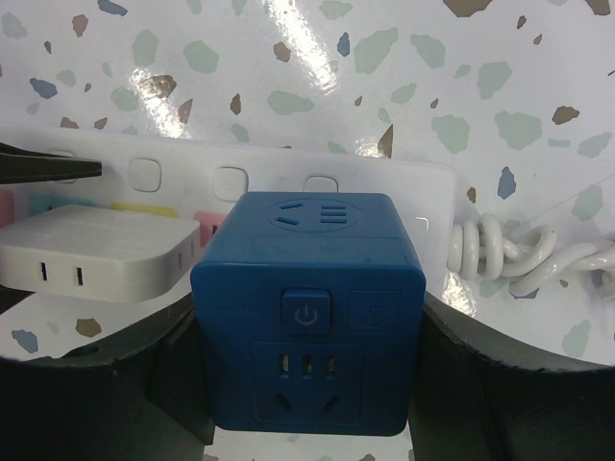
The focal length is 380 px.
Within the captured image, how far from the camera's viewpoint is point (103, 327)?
223mm

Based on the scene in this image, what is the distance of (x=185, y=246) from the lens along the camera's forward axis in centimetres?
15.1

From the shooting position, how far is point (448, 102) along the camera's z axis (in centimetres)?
18.9

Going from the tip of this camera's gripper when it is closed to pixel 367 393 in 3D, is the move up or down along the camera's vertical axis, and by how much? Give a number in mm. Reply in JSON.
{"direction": "down", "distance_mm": 25}

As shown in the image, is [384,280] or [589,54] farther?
[589,54]

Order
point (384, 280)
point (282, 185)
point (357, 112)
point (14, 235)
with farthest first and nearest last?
point (357, 112)
point (282, 185)
point (14, 235)
point (384, 280)

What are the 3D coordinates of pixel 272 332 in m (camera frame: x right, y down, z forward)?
(-0.011, 0.025, 0.097)

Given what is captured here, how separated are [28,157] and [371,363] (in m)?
0.14

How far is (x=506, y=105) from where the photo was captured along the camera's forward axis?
0.19m

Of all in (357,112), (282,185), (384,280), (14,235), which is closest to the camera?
(384,280)

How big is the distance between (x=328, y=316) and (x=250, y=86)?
0.479ft

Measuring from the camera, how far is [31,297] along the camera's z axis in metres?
0.22

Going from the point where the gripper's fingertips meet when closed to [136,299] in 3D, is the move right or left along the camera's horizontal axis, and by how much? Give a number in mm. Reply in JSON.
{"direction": "left", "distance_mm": 60}

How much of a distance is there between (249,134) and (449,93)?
0.342 feet

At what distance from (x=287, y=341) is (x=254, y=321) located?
0.01 metres

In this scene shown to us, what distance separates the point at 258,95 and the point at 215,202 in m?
0.06

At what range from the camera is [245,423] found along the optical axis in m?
0.11

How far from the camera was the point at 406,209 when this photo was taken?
16.9cm

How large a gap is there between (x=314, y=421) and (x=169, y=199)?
120 millimetres

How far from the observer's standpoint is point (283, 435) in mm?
224

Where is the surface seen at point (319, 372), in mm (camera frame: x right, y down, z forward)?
(1, 36, 101)

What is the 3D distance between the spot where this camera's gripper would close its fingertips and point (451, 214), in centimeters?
7.0

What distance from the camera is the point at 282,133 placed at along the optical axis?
7.80 inches

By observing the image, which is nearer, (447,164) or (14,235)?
(14,235)

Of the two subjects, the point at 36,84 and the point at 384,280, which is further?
the point at 36,84

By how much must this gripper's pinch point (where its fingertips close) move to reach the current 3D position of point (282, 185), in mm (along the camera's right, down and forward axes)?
(-14, -41, 23)

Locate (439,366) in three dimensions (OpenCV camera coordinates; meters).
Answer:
(0.029, 0.030, 0.088)
